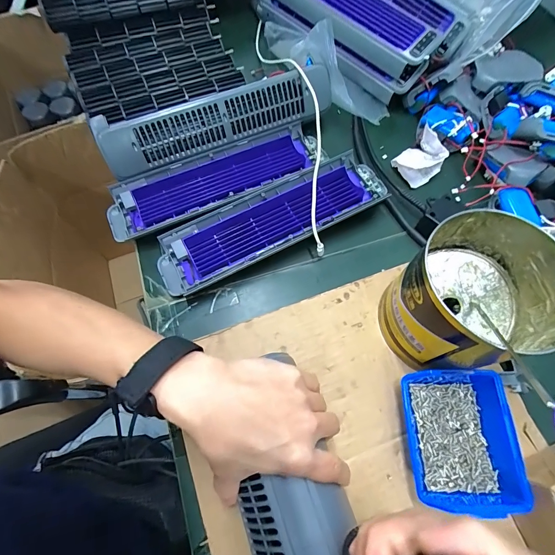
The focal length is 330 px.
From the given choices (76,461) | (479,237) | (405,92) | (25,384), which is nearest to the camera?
(479,237)

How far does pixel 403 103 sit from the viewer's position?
48.2 centimetres

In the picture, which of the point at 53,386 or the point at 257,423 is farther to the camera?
the point at 53,386

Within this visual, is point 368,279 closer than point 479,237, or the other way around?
point 479,237

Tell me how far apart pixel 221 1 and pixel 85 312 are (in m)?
0.577

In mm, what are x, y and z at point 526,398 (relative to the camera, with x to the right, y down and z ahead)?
(255, 124, 339)

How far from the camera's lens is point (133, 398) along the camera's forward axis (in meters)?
0.210

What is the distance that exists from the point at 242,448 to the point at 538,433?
30.2 centimetres

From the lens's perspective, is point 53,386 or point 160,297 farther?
point 53,386

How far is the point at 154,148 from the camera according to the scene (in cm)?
39.8

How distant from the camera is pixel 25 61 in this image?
0.928m

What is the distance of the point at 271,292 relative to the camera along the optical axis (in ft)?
1.247

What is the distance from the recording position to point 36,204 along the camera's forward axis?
2.635ft

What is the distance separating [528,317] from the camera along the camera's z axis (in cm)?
30.6

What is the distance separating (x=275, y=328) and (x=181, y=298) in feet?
0.370

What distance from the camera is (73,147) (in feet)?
2.393

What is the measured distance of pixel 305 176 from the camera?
412 mm

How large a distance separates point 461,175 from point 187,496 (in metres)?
0.490

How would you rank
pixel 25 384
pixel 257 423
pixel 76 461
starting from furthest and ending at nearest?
pixel 25 384 > pixel 76 461 > pixel 257 423

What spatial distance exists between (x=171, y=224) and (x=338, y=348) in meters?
0.238

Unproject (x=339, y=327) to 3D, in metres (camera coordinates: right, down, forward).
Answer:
(0.068, 0.055, 0.364)

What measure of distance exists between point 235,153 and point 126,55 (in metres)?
0.222

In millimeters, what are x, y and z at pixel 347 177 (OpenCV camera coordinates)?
(89, -125, 415)
